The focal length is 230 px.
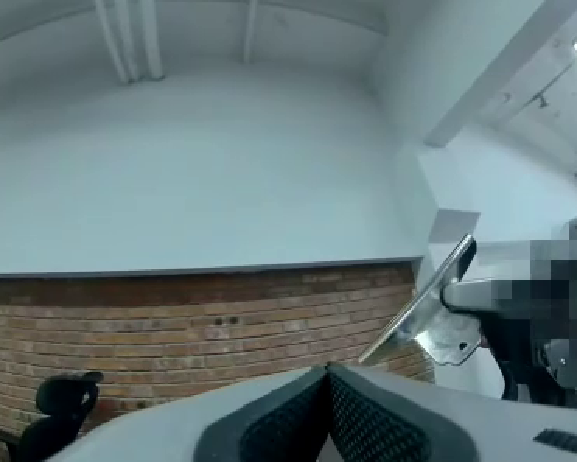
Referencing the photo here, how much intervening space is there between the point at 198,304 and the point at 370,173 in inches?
48.43

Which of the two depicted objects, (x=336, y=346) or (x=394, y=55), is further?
(x=394, y=55)

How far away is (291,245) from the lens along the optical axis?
1.102 metres

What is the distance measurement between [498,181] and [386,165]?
135.7 centimetres

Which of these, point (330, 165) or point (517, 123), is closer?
point (330, 165)

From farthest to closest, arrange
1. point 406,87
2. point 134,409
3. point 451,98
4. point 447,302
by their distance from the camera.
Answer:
point 406,87
point 451,98
point 134,409
point 447,302

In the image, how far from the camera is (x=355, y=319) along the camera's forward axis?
1126 millimetres

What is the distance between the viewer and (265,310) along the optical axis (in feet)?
3.527

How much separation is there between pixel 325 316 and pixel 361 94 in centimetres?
179.8

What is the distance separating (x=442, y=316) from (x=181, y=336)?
3.515ft

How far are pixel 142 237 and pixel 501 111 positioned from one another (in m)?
3.553

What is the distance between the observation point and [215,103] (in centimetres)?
141.7

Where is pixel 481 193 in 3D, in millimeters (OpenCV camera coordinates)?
(1571, -339, 1558)

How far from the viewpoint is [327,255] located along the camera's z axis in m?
1.112

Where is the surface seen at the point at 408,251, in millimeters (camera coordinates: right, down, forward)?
(676, 109, 1217)

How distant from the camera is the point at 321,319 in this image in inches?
43.24

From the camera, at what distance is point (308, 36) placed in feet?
5.105

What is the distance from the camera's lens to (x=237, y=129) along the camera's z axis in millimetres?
1349

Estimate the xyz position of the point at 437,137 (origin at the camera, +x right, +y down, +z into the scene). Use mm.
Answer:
(969, -640, 1326)

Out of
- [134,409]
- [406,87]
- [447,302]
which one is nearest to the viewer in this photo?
[447,302]

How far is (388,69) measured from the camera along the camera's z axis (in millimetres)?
1614

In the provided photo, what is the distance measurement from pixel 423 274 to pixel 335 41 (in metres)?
1.879

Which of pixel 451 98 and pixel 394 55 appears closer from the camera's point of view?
pixel 451 98
